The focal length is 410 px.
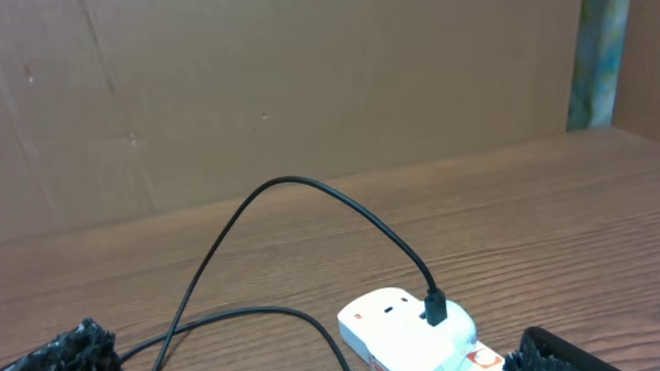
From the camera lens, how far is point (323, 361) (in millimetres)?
319

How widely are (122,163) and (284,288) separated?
1.124 feet

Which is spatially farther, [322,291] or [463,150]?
[463,150]

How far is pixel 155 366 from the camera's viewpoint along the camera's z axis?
333 mm

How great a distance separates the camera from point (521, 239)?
42.9cm

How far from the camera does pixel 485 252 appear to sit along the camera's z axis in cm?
41.9

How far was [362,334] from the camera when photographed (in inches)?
12.13

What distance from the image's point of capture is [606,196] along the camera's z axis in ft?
1.596

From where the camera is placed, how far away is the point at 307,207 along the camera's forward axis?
56.8 centimetres

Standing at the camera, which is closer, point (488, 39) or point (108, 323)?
point (108, 323)

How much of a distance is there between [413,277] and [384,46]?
344 millimetres

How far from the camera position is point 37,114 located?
1.810ft

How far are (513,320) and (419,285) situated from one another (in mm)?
85

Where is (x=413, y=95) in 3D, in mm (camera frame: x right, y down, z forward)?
(124, -134, 620)

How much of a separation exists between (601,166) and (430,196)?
9.35 inches

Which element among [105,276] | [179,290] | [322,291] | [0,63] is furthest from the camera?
[0,63]

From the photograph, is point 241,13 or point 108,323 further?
point 241,13

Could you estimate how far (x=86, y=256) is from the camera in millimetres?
530

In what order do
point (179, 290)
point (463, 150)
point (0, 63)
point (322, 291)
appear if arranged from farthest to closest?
point (463, 150), point (0, 63), point (179, 290), point (322, 291)

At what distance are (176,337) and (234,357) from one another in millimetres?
69

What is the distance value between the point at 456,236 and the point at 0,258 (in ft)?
2.014

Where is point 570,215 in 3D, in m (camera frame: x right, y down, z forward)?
(0.267, 0.034, 0.459)

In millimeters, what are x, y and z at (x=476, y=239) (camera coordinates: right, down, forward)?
(156, 58, 440)
